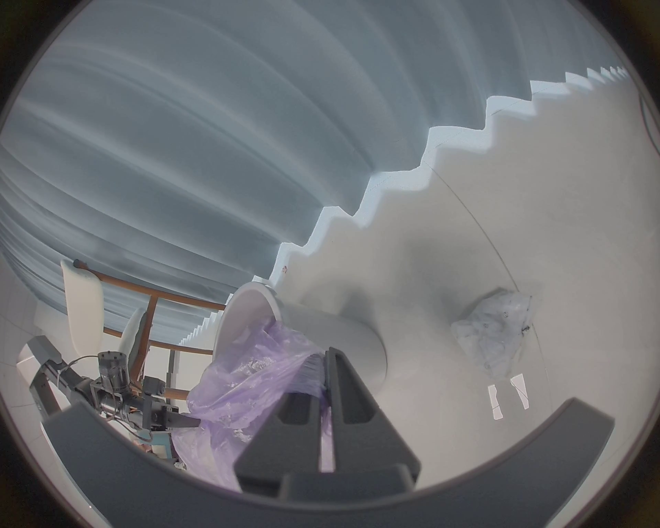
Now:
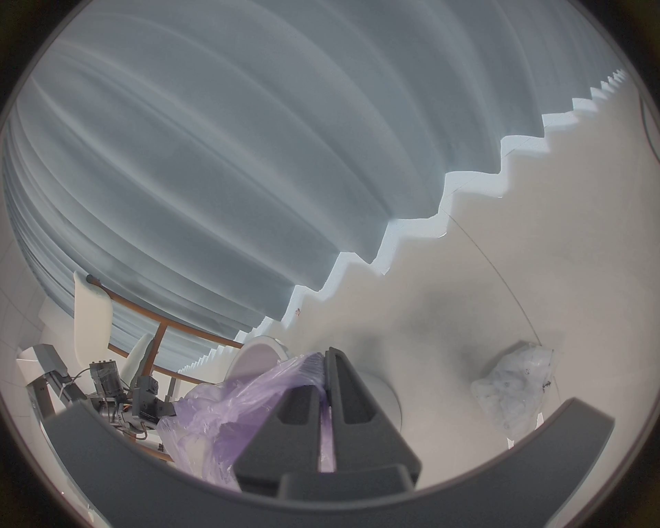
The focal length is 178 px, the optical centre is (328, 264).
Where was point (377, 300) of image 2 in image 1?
[360, 251]
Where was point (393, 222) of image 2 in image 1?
[375, 175]
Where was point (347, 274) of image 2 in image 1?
[331, 228]
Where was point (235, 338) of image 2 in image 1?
[226, 302]
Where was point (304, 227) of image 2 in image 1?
[286, 182]
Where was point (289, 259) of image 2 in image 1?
[273, 215]
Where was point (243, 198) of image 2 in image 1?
[223, 156]
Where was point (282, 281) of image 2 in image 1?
[267, 239]
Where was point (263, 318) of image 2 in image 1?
[251, 278]
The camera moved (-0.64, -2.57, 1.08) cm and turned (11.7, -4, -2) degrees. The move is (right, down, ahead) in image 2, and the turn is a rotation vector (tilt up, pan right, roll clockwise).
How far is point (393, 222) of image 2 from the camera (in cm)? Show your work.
Same point in image 1: (375, 175)
Lens distortion: too large to triangulate
Estimated depth ≈ 45.2 cm
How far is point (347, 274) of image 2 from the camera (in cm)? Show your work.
Same point in image 1: (331, 228)
Lens distortion: small
Without the rotation = (331, 228) rotated by (-11.7, 4, 2) degrees = (344, 265)
Disparity in y = 265 − 274 = -9 px, too small to triangulate
Estimated depth ≈ 50.2 cm
